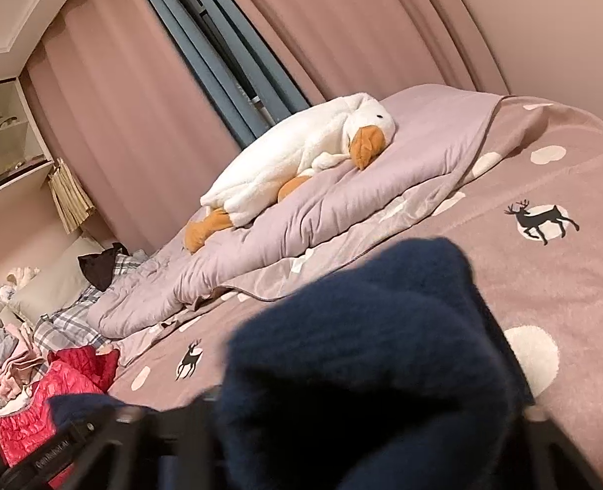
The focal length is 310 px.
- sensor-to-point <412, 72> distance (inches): 44.1
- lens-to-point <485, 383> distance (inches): 2.2
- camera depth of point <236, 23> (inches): 43.0
